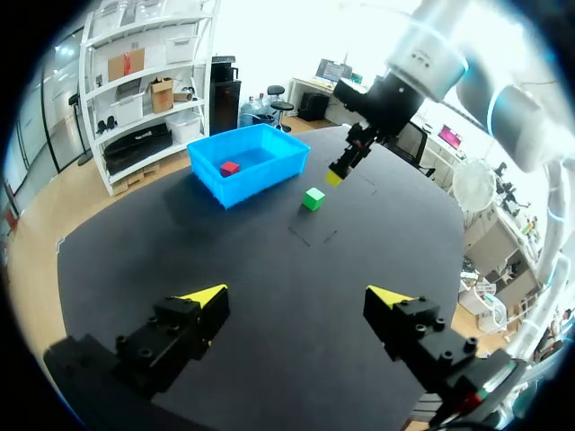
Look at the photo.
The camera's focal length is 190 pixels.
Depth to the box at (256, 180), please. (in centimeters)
The box at (256, 180) sits about 34.5 cm away.
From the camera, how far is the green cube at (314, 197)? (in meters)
Depth: 0.358 m.
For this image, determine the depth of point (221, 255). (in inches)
It's roughly 10.6 in from the lens.
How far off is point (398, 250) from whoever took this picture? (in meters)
0.350 m.
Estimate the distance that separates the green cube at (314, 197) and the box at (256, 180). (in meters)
Best guess: 0.114 m.
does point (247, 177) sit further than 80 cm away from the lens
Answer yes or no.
no
